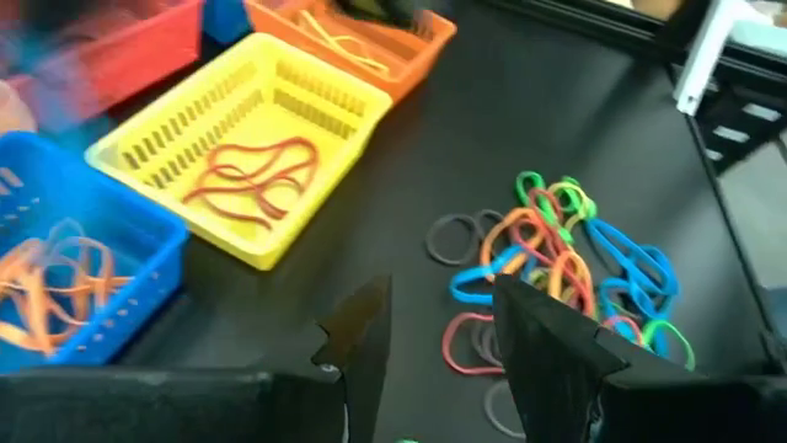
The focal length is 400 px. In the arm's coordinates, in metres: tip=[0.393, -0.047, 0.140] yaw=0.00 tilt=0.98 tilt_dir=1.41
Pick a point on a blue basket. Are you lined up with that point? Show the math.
Blue basket: pixel (67, 191)
Going straight down, the gripper lands at: (357, 402)
Gap right in the picture ≈ -0.173 m
Gap up in the picture ≈ 0.095 m
Picture right, in the arm's axes = (cos(yaw), sin(yaw)) = (cos(0.00), sin(0.00)) = (1.000, 0.000)
Picture up, in the arm's axes = (-sin(yaw), cos(yaw)) = (0.000, 1.000)
Move = gap right · picture right + gap up · picture up = -0.173 · (1.000, 0.000) + 0.095 · (0.000, 1.000) = (-0.173, 0.095) m
Target = tip + move = (0.393, -0.047) + (-0.173, 0.095) = (0.220, 0.048) m
Length of the move = √((-0.173)² + 0.095²) = 0.197 m
Lined up (within 0.02 m)? 0.197 ≥ 0.02, so no
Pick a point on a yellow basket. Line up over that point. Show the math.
Yellow basket: pixel (268, 96)
Going straight down, the gripper lands at: (357, 402)
Gap right in the picture ≈ -0.086 m
Gap up in the picture ≈ 0.220 m
Picture right, in the arm's axes = (cos(yaw), sin(yaw)) = (cos(0.00), sin(0.00)) = (1.000, 0.000)
Picture up, in the arm's axes = (-sin(yaw), cos(yaw)) = (0.000, 1.000)
Move = gap right · picture right + gap up · picture up = -0.086 · (1.000, 0.000) + 0.220 · (0.000, 1.000) = (-0.086, 0.220) m
Target = tip + move = (0.393, -0.047) + (-0.086, 0.220) = (0.307, 0.173) m
Length of the move = √((-0.086)² + 0.220²) = 0.236 m
Already lined up (within 0.02 m)? 0.236 ≥ 0.02, so no
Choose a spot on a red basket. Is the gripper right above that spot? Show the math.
Red basket: pixel (135, 41)
Going straight down, the gripper lands at: (357, 402)
Gap right in the picture ≈ -0.174 m
Gap up in the picture ≈ 0.215 m
Picture right, in the arm's axes = (cos(yaw), sin(yaw)) = (cos(0.00), sin(0.00)) = (1.000, 0.000)
Picture up, in the arm's axes = (-sin(yaw), cos(yaw)) = (0.000, 1.000)
Move = gap right · picture right + gap up · picture up = -0.174 · (1.000, 0.000) + 0.215 · (0.000, 1.000) = (-0.174, 0.215) m
Target = tip + move = (0.393, -0.047) + (-0.174, 0.215) = (0.219, 0.168) m
Length of the move = √((-0.174)² + 0.215²) = 0.277 m
Lined up (within 0.02 m)? 0.277 ≥ 0.02, so no
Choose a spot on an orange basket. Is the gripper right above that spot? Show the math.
Orange basket: pixel (384, 54)
Going straight down, the gripper lands at: (357, 402)
Gap right in the picture ≈ 0.007 m
Gap up in the picture ≈ 0.317 m
Picture right, in the arm's axes = (cos(yaw), sin(yaw)) = (cos(0.00), sin(0.00)) = (1.000, 0.000)
Picture up, in the arm's axes = (-sin(yaw), cos(yaw)) = (0.000, 1.000)
Move = gap right · picture right + gap up · picture up = 0.007 · (1.000, 0.000) + 0.317 · (0.000, 1.000) = (0.007, 0.317) m
Target = tip + move = (0.393, -0.047) + (0.007, 0.317) = (0.400, 0.270) m
Length of the move = √(0.007² + 0.317²) = 0.317 m
Lined up (within 0.02 m)? 0.317 ≥ 0.02, so no
